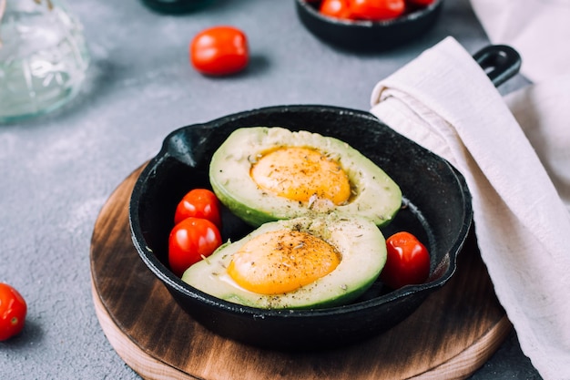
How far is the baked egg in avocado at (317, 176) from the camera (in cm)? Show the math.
Endpoints: (210, 184), (397, 184)
Actual size ≈ 10.2 cm
Size in the image = 397 - 210 = 187 px
Focal length ≈ 1040 px
Depth = focal length × actual size / size in the image = 1040 × 10.2 / 187 = 56.7 cm
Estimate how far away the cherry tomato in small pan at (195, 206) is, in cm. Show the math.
Endpoints: (174, 212), (220, 212)
Actual size ≈ 2.5 cm
Size in the image = 220 - 174 = 46 px
Depth = focal length × actual size / size in the image = 1040 × 2.5 / 46 = 56.5 cm
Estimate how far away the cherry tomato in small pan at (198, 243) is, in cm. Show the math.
Endpoints: (168, 262), (217, 228)
Actual size ≈ 3.2 cm
Size in the image = √((217 - 168)² + (262 - 228)²) = 60 px
Depth = focal length × actual size / size in the image = 1040 × 3.2 / 60 = 55.5 cm
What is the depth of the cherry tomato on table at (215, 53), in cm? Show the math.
Endpoints: (189, 50), (249, 50)
Actual size ≈ 4.5 cm
Size in the image = 249 - 189 = 60 px
Depth = focal length × actual size / size in the image = 1040 × 4.5 / 60 = 78.0 cm
